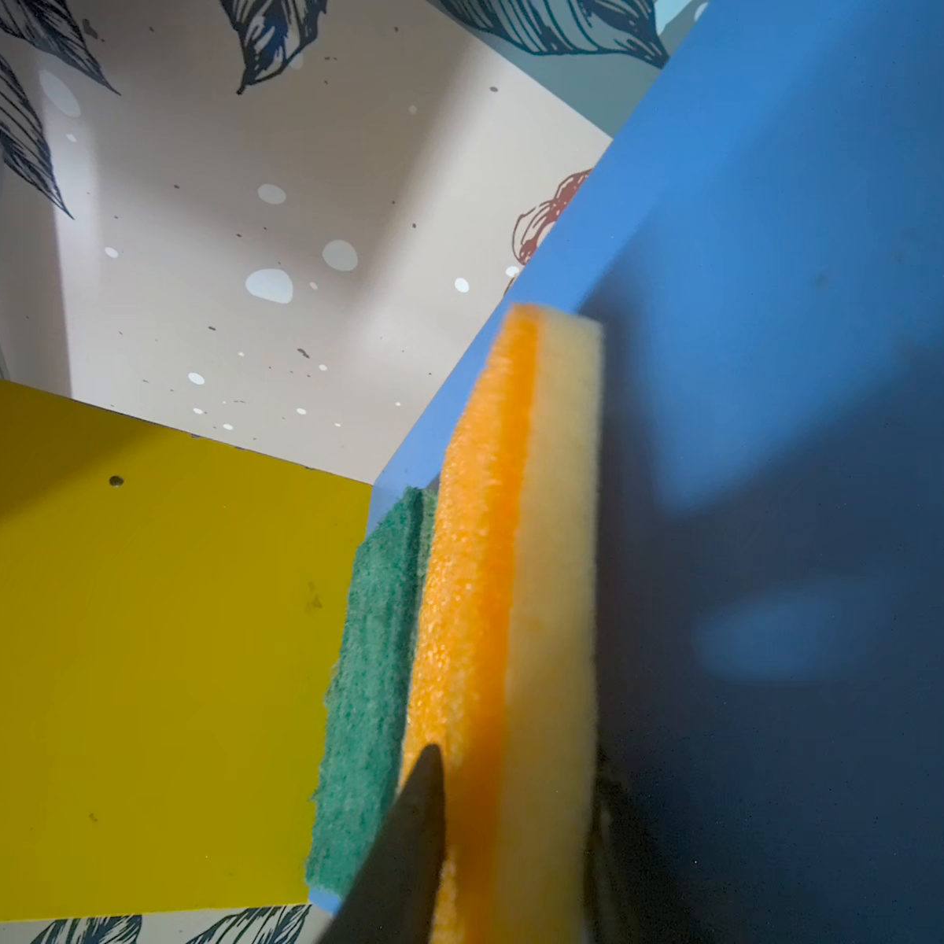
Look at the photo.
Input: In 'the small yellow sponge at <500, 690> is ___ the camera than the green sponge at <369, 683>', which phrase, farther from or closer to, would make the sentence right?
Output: closer to
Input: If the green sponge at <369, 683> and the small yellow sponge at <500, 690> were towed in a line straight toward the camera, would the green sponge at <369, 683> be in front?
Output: no
